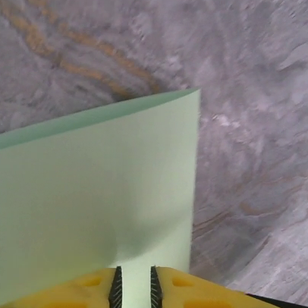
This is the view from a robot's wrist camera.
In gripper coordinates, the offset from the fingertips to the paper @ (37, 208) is 25 mm left, 32 mm up and 7 mm back.
